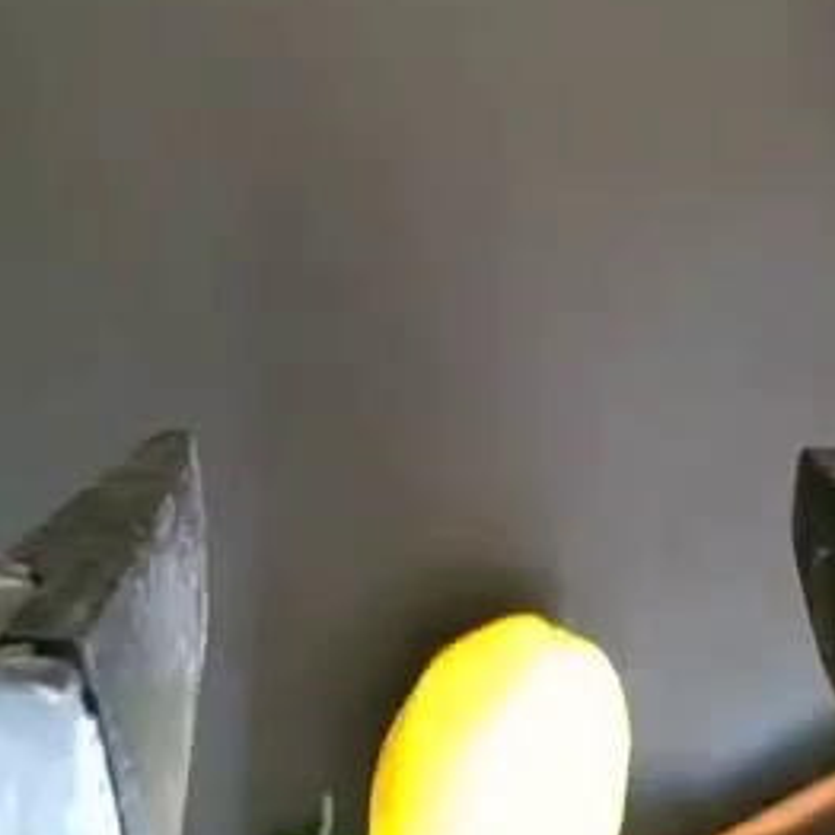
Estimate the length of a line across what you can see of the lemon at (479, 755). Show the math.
Physical size ≈ 4.9 cm
Edges: (380, 755), (629, 755)
Apparent size = 629 - 380 = 249 px
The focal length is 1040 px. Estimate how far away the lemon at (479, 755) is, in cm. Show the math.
Depth = focal length × physical size / apparent size = 1040 × 4.9 / 249 = 20.5 cm
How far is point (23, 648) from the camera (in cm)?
6.3
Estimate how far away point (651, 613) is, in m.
0.239
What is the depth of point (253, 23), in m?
0.215
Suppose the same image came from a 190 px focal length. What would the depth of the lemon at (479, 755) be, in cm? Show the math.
Depth = focal length × physical size / apparent size = 190 × 4.9 / 249 = 3.7 cm
